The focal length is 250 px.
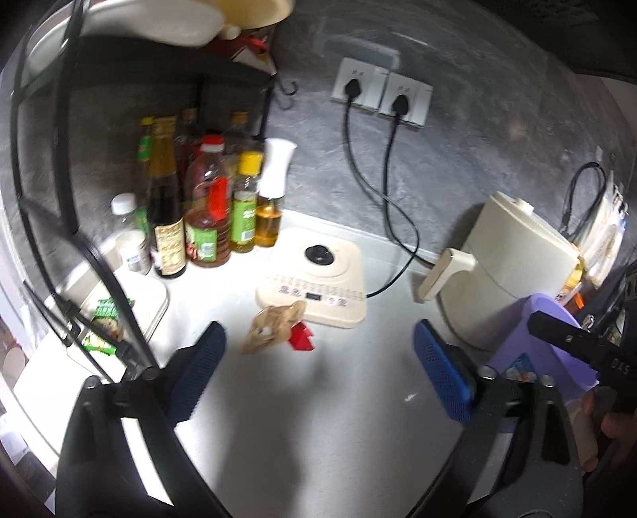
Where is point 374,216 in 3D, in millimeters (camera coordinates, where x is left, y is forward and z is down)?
(-120, 506, -84)

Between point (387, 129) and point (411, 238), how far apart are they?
0.805 feet

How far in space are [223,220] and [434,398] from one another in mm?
422

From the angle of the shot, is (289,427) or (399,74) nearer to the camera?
(289,427)

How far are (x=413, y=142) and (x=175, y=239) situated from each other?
1.477ft

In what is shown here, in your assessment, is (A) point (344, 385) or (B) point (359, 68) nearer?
(A) point (344, 385)

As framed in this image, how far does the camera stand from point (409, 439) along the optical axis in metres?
0.225

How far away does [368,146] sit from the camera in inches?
16.86

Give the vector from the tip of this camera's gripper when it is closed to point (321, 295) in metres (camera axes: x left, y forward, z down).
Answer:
(-0.007, 0.244, 0.026)

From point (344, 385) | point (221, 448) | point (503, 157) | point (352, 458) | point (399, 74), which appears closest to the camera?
point (221, 448)

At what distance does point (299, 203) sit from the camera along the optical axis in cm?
51.2

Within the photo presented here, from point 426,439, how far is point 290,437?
174 millimetres

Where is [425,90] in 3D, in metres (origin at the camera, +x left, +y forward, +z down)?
(-0.198, 0.343, -0.304)

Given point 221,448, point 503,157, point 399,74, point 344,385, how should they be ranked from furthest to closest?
point 503,157, point 399,74, point 344,385, point 221,448

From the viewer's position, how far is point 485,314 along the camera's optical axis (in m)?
0.335

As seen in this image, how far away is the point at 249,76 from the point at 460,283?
49.2 cm

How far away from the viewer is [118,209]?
0.848ft

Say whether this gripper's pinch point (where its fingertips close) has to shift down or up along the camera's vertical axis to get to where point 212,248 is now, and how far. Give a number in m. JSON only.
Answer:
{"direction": "up", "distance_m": 0.047}

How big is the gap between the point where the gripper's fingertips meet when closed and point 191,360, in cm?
7.2

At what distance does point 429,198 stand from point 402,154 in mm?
112

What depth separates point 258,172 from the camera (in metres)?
0.386

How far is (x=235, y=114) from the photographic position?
1.151 feet

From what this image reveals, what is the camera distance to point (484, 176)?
1.360ft

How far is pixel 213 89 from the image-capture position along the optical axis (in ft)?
1.238

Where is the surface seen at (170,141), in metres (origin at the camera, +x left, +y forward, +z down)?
(0.191, 0.250, -0.148)

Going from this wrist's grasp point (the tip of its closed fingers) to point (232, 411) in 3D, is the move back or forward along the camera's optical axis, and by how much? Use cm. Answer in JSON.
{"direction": "forward", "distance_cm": 8.9}

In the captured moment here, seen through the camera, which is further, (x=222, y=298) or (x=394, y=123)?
(x=394, y=123)
